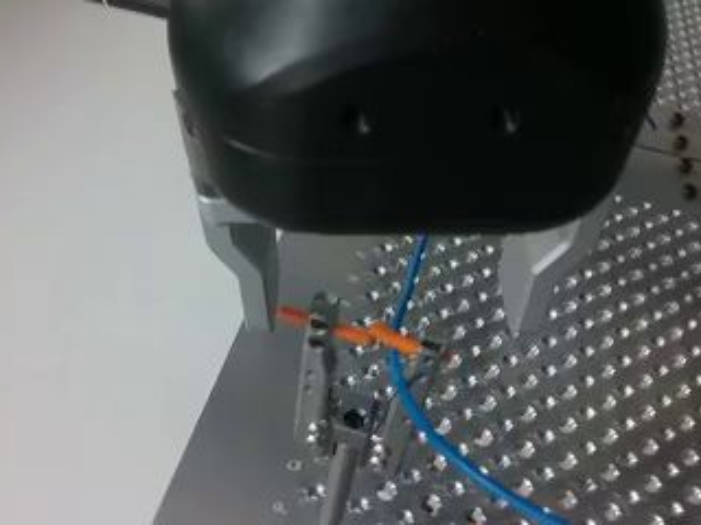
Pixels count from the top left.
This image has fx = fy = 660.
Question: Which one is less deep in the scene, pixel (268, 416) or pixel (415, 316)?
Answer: The nearer one is pixel (268, 416).

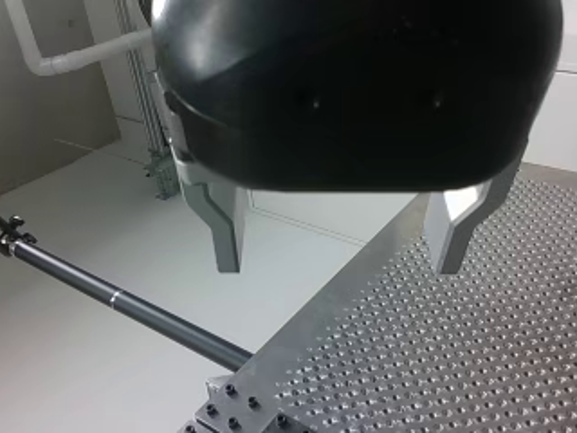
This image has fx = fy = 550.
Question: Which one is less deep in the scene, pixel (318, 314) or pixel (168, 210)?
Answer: The nearer one is pixel (318, 314).

